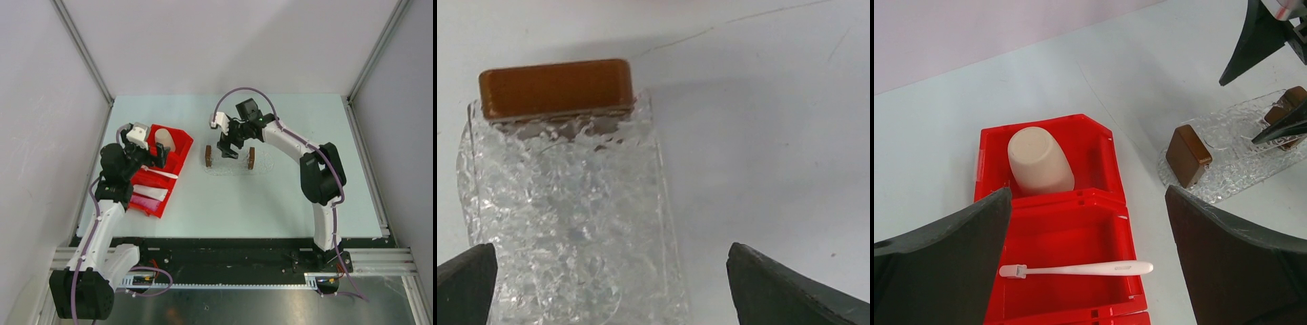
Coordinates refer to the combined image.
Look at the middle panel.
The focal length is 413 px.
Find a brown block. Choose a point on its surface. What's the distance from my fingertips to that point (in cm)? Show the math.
Where the fingertips would meet: pixel (610, 253), depth ~ 14.9 cm
Brown block: pixel (555, 90), depth ~ 16.3 cm
Forward = object depth - fingertip depth = 16.3 - 14.9 = 1.4 cm
Right of the fingertips ~ -2.2 cm
Down from the fingertips ~ -6.3 cm
Straight-line distance = sqrt(forward**2 + right**2 + down**2) = sqrt(1.4**2 + (-2.2)**2 + (-6.3)**2) = 6.8 cm
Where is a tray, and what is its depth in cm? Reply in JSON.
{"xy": [574, 256], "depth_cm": 24.4}
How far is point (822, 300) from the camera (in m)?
0.092
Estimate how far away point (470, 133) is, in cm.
23.6
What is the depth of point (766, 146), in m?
0.252
